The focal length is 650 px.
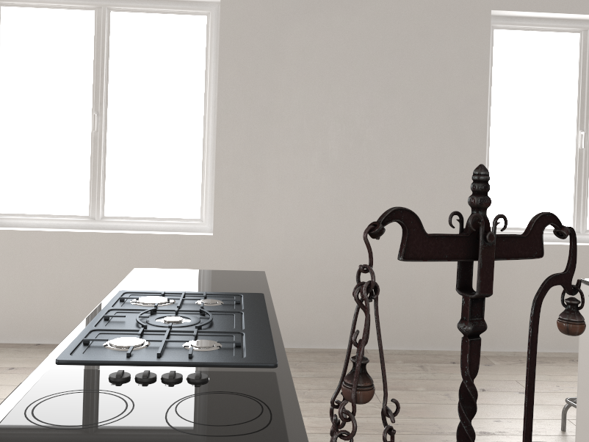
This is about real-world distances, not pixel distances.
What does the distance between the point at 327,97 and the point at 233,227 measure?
1.20 m

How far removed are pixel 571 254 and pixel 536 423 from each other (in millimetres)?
3094

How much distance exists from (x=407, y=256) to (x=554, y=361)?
15.0ft

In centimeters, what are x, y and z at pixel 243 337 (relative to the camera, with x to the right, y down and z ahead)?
(-14, 32, 180)

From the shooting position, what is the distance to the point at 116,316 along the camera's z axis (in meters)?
1.93

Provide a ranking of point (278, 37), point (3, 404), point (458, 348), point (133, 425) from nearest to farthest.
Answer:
point (133, 425) < point (3, 404) < point (278, 37) < point (458, 348)

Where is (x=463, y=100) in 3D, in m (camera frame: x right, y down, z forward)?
(1.28, -0.92, 4.91)

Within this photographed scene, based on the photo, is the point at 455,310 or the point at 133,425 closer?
the point at 133,425

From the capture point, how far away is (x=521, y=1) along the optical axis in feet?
16.0

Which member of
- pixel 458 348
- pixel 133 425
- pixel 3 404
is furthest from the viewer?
pixel 458 348

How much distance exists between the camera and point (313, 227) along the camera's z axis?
16.1 ft

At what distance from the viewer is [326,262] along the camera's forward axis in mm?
4930

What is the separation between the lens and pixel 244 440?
113 centimetres

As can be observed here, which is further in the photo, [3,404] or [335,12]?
[335,12]

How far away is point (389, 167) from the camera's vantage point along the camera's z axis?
4908mm

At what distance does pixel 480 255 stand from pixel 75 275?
173 inches

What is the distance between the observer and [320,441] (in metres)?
3.31

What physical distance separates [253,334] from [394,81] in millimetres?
3441

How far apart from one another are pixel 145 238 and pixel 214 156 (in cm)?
81

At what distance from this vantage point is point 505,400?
401 centimetres

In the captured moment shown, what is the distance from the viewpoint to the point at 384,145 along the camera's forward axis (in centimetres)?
489

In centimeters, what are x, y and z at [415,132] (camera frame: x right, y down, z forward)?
(91, -67, 490)

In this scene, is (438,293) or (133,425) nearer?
(133,425)
